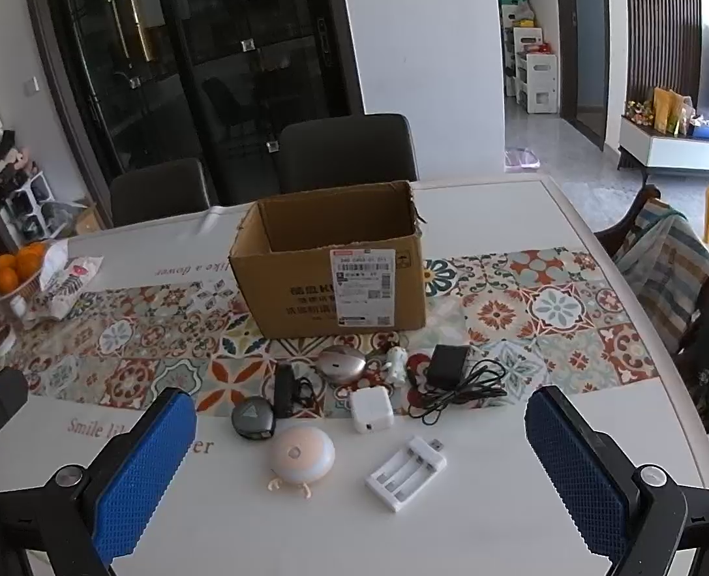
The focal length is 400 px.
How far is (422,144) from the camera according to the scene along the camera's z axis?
166.4 cm

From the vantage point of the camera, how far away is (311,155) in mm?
1057

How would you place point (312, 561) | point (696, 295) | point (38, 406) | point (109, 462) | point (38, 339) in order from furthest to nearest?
point (38, 339), point (38, 406), point (696, 295), point (312, 561), point (109, 462)

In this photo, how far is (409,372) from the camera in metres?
0.49

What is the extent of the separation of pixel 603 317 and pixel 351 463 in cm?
39.6

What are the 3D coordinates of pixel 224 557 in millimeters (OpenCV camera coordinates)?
(-137, 283, 337)

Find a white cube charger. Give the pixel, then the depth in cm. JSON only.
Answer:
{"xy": [371, 409], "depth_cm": 43.0}

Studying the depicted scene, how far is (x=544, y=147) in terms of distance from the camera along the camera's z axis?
2.74 meters

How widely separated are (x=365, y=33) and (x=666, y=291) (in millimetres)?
1403

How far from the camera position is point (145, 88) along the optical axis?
1667 mm

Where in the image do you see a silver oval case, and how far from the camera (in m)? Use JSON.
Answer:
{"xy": [342, 364], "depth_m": 0.486}

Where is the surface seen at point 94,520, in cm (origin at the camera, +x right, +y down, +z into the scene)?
(-5.1, 4.7, 5.7)

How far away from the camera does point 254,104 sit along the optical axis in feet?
5.55

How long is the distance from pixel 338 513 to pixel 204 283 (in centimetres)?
50.1

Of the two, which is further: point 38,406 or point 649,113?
point 649,113

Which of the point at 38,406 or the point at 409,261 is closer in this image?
the point at 409,261

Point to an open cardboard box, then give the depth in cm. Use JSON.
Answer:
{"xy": [332, 258], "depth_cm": 46.5}

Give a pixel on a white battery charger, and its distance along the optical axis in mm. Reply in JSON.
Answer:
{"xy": [407, 473], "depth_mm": 389}

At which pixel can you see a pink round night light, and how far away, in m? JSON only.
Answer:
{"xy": [302, 455], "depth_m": 0.392}

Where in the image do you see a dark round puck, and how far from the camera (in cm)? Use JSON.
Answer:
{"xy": [254, 418], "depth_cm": 44.4}

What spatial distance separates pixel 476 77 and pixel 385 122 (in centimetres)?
75.3

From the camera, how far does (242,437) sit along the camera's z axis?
0.46 metres

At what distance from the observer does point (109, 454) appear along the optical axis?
0.07 m
